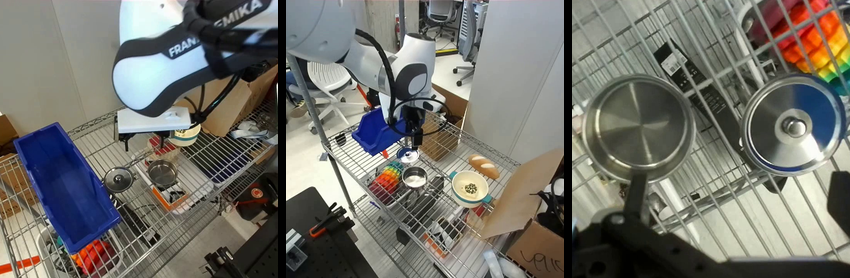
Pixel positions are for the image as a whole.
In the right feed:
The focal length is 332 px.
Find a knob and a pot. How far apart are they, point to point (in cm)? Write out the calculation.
Knob: pixel (794, 127), depth: about 31.7 cm
Pot: pixel (640, 125), depth: about 31.6 cm
Gap in the image plane: about 14.8 cm
Depth gap = 31.7 - 31.6 = 0.1 cm
Total distance = sqrt(gap in the image plane^2 + depth gap^2) = sqrt(14.8^2 + 0.1^2) = 14.8 cm
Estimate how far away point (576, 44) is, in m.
0.966
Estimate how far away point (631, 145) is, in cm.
32.0
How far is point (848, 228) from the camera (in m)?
0.144
